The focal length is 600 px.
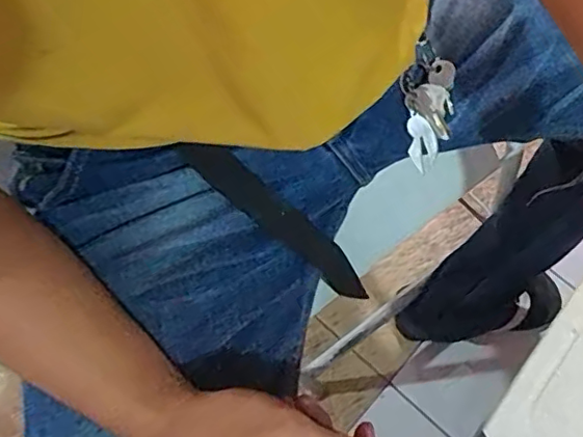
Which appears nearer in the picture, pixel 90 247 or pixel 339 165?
pixel 90 247

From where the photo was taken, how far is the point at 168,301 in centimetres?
41.8

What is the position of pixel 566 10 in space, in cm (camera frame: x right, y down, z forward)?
(15.3, -11.6, 30.7)

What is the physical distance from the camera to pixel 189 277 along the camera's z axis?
425 millimetres

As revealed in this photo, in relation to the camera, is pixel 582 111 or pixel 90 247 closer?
pixel 90 247

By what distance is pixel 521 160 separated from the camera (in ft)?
2.019

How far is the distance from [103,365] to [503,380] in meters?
0.684

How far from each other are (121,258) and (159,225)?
0.032m

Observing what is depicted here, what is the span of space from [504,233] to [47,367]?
50.7 cm

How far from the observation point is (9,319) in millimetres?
371

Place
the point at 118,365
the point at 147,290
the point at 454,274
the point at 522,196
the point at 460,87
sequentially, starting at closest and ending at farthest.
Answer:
1. the point at 118,365
2. the point at 147,290
3. the point at 460,87
4. the point at 522,196
5. the point at 454,274

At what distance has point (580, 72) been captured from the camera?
466 millimetres

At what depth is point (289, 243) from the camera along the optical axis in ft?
1.502

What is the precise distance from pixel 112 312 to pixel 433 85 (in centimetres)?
28.0

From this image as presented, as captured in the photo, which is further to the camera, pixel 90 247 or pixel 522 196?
pixel 522 196

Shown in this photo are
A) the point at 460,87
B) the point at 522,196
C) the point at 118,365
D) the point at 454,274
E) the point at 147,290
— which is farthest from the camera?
the point at 454,274

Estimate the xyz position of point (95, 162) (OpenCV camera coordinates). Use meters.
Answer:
(-0.126, -0.039, 0.432)

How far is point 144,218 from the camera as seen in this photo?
0.431 meters

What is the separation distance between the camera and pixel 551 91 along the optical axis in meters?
0.473

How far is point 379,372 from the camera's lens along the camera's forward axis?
2.944 feet

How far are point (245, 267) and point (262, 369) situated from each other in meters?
0.074

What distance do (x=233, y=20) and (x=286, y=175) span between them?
0.565 ft

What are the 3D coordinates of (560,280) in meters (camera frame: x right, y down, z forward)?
(0.418, 0.098, 0.874)
